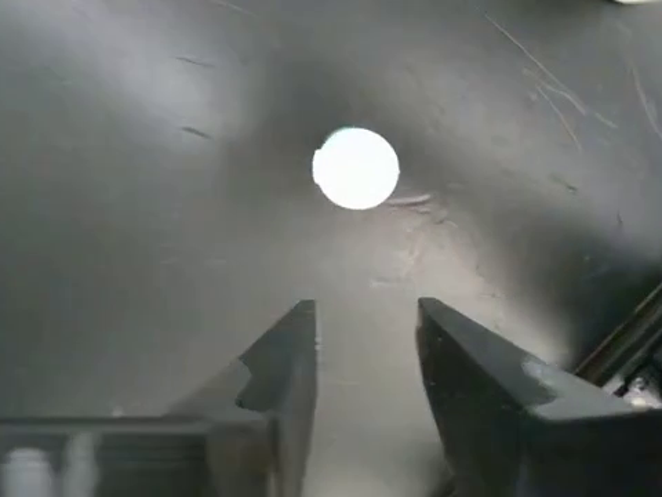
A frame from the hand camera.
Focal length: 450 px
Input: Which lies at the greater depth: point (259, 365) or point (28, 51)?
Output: Point (28, 51)
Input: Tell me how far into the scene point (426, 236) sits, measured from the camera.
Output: 21.8 cm
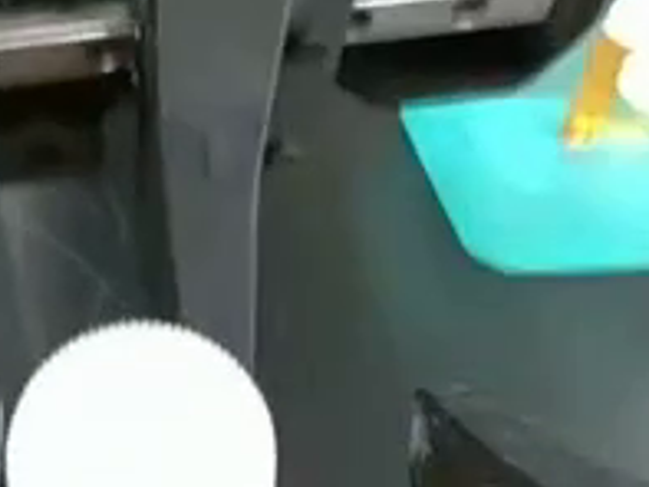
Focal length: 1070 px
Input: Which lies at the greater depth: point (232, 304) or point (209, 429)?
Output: Point (232, 304)
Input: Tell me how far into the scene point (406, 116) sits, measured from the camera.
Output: 46.1 cm
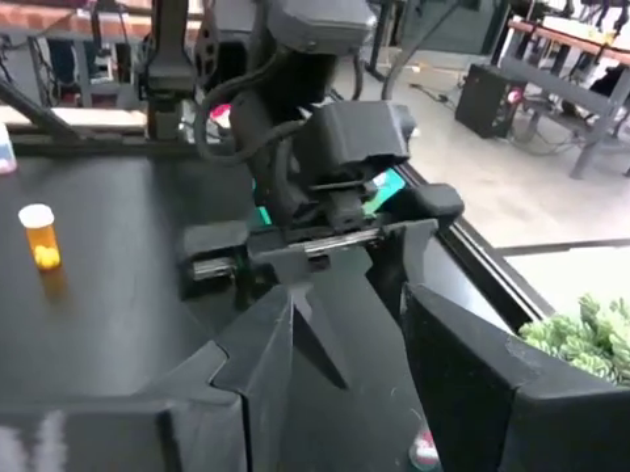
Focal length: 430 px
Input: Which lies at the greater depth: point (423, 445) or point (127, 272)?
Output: Point (127, 272)
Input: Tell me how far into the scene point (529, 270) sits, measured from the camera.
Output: 196.6 cm
